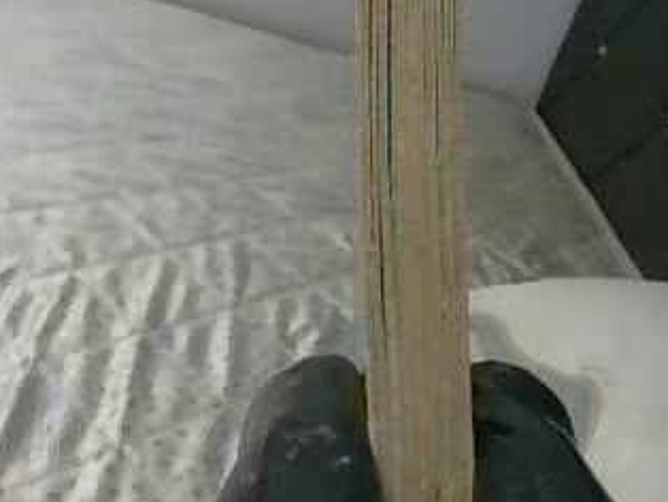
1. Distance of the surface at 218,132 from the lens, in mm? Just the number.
1051
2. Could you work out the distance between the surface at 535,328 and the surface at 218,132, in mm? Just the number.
513
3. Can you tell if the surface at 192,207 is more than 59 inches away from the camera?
no
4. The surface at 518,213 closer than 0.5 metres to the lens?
no
